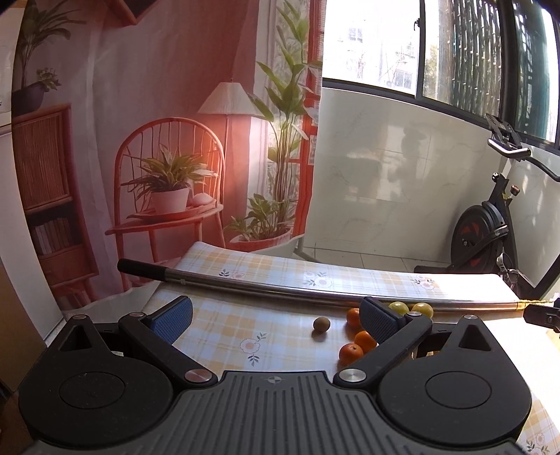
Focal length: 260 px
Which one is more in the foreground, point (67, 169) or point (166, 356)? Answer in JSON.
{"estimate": "point (166, 356)"}
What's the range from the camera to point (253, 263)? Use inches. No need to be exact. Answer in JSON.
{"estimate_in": 24}
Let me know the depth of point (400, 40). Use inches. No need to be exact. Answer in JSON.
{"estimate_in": 44}
